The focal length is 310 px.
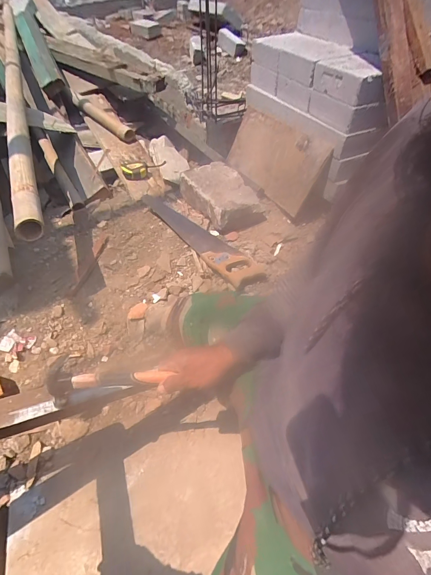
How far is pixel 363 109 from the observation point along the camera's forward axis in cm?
93.5

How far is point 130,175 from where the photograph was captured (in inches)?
53.51

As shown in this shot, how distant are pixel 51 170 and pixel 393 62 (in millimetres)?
1407

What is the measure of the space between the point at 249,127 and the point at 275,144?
0.690ft

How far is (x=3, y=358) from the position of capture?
85.4 centimetres

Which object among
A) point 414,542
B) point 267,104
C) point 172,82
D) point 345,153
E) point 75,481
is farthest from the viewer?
point 172,82

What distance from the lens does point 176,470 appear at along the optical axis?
773 mm

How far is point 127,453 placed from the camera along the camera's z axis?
810 millimetres

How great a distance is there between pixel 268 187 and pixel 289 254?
0.32m

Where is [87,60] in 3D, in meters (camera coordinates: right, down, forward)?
(-0.685, -1.212, 1.671)

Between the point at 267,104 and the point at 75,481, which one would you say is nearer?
the point at 75,481

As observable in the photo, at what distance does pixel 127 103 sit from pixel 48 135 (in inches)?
22.54

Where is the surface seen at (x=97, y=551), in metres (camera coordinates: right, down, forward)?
(-0.253, 0.567, 0.674)

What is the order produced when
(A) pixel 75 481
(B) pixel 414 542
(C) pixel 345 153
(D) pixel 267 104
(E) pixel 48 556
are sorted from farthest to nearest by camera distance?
(D) pixel 267 104
(C) pixel 345 153
(A) pixel 75 481
(E) pixel 48 556
(B) pixel 414 542

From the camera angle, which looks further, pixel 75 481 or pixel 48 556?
pixel 75 481

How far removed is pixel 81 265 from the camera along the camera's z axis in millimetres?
1004

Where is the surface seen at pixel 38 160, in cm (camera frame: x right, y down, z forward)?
(-84.6, -60.6, 149.4)

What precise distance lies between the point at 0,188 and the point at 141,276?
2.273ft

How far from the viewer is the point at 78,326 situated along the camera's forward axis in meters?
0.91

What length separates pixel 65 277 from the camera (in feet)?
3.31

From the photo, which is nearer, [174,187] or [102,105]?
[174,187]

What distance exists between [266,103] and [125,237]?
0.80 meters

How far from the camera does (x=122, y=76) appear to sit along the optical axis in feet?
5.07
